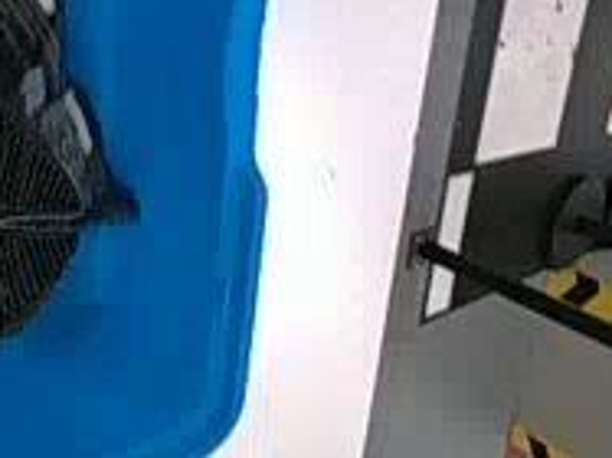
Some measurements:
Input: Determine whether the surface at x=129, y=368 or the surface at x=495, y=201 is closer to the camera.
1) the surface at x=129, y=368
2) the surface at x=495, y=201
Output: 1
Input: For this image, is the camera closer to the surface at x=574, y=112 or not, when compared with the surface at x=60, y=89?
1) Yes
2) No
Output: 2
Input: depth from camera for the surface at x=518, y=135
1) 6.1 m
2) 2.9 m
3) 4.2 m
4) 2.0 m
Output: 4
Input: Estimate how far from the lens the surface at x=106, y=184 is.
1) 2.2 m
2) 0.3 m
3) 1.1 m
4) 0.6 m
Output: 2
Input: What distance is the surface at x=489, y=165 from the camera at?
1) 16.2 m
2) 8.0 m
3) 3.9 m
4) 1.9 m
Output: 4
